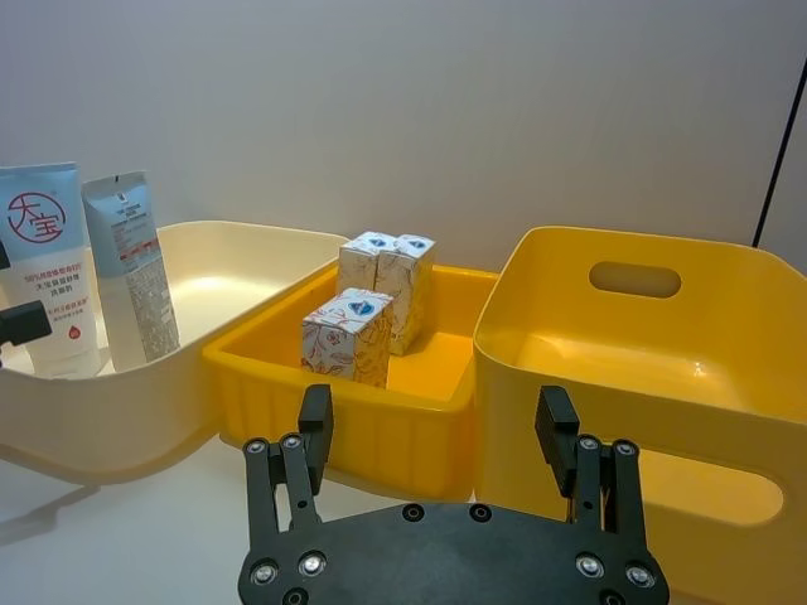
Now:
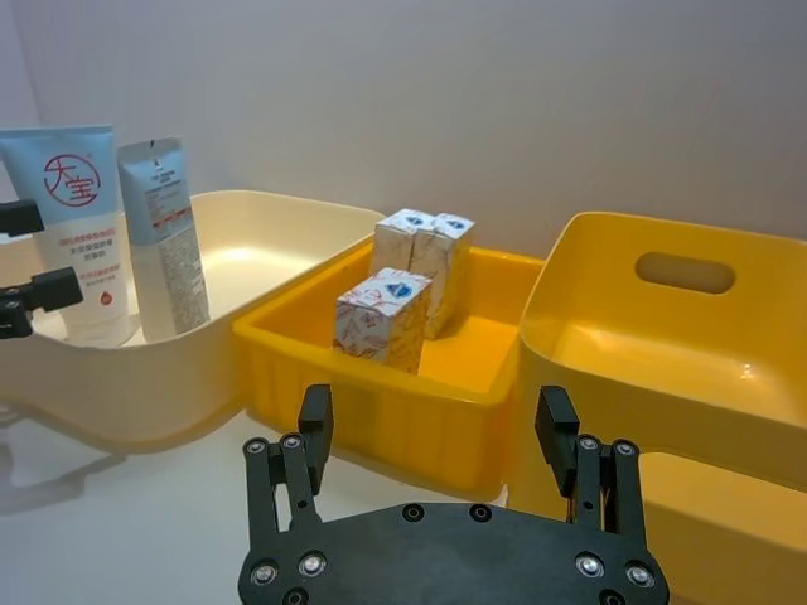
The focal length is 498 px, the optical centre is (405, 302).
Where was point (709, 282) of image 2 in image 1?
[658, 288]
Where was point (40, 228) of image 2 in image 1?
[7, 265]
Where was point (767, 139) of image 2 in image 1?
[697, 153]
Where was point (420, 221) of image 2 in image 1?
[383, 242]
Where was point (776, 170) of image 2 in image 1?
[707, 181]
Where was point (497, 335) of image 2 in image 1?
[460, 348]
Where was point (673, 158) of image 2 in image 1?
[616, 173]
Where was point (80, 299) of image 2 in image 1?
[48, 332]
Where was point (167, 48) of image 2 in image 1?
[128, 85]
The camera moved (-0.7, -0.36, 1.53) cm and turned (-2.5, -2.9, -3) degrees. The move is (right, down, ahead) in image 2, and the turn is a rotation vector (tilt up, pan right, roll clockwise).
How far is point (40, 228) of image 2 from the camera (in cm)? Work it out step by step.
Same point in image 1: (7, 265)
Lens distortion: small
Corrected for the turn = (7, 265) rotated by (2.5, 2.9, 3) degrees = (48, 225)
Disparity in x = 48 − 40 = 8 px, too small to triangulate
Estimated depth ≈ 29.2 cm
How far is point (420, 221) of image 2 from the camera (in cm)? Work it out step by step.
Same point in image 1: (383, 242)
Lens distortion: small
Corrected for the turn = (383, 242) rotated by (2.5, 2.9, 3) degrees = (412, 219)
Disparity in x = 412 − 420 = -8 px, too small to triangulate
Estimated depth ≈ 43.9 cm
